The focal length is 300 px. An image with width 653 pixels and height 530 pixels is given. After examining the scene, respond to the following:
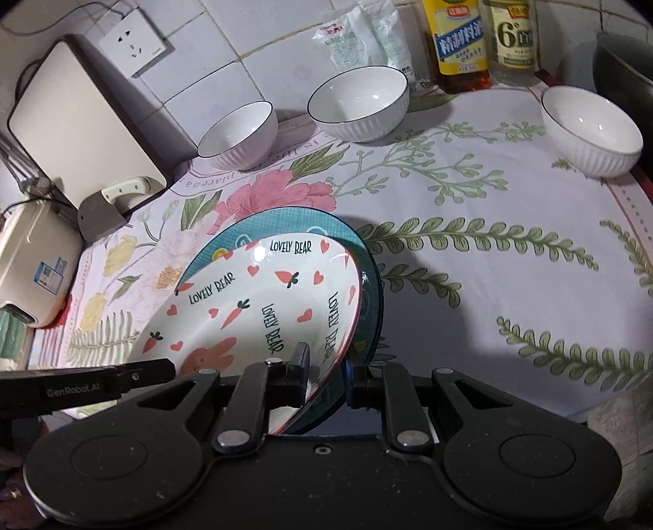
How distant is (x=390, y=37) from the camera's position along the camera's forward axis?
0.288 metres

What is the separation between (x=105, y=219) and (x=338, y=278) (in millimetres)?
551

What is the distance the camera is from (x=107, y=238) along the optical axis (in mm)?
495

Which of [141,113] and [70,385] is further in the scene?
[141,113]

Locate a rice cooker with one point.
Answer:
[33, 265]

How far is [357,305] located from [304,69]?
1.285ft

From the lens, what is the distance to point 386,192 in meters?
0.285

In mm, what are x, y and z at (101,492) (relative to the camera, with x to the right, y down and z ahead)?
(-38, 36, 32)

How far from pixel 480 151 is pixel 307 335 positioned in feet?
0.848

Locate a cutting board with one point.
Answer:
(78, 122)

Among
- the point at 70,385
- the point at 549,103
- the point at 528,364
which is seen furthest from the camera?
the point at 549,103

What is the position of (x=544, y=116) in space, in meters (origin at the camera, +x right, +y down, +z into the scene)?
(0.211, -0.158, 0.197)

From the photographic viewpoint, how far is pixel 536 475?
3.8cm

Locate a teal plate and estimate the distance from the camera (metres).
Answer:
[294,222], 0.235 metres

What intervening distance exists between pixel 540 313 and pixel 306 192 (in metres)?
0.261

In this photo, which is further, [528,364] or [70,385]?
[528,364]

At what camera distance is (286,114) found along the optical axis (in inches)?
16.92

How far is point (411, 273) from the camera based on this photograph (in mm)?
237

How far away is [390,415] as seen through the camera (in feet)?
0.218

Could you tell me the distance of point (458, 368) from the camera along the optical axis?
0.189 meters
